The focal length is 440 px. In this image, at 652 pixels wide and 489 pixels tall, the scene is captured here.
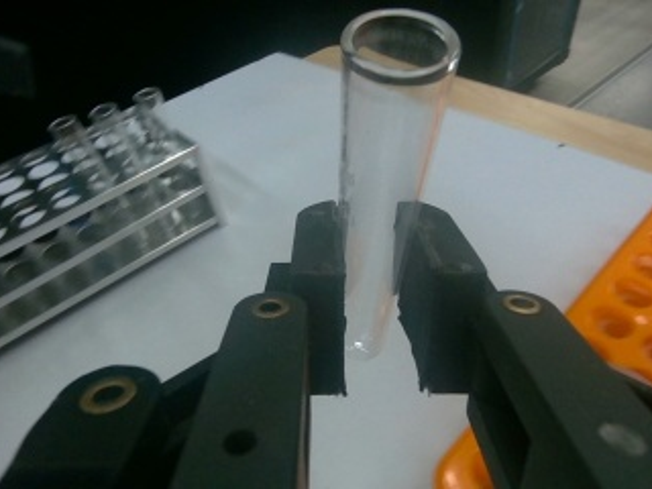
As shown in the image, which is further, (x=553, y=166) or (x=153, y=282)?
(x=553, y=166)

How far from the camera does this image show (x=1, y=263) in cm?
28.8

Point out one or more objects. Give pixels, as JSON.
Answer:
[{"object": "metal tube rack", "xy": [37, 245]}, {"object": "clear glass test tube", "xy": [392, 153]}]

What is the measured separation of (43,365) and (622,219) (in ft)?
1.300

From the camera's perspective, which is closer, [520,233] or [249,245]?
[520,233]

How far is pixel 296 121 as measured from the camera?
461mm

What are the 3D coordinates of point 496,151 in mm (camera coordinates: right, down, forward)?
(148, -80, 379)

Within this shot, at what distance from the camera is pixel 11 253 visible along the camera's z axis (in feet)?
0.962

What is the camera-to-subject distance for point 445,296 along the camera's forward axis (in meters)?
0.079

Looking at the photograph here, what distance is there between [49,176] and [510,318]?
320mm

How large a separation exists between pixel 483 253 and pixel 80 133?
267 millimetres

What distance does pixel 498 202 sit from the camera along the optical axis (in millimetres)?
331

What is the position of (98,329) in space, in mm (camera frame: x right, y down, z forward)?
(-149, 56, 293)

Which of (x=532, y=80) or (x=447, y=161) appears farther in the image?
(x=532, y=80)

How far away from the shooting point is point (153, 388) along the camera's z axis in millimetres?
60

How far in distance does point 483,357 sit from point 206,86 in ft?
1.801

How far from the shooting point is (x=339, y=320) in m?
0.078

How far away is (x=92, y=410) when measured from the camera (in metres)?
0.056
